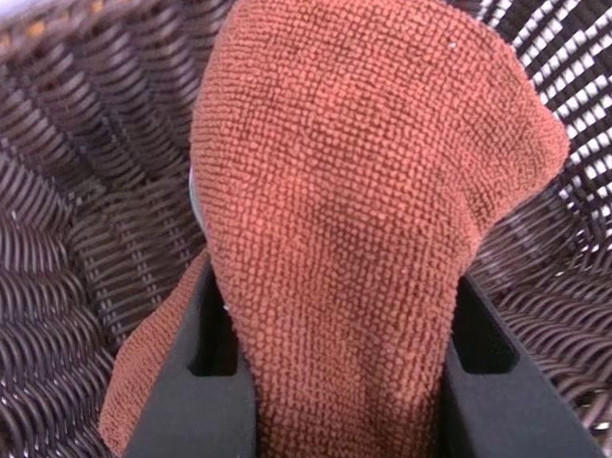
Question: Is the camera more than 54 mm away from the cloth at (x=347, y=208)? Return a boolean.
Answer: True

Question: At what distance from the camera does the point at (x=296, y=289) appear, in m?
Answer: It's roughly 0.080 m from the lens.

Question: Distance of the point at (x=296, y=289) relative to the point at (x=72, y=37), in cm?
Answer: Looks like 13.3 cm.

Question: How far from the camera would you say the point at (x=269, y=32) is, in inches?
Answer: About 3.3 in from the camera.

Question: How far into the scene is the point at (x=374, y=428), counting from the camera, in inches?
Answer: Somewhere near 3.3 in.

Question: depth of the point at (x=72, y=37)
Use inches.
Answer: Somewhere near 6.5 in.

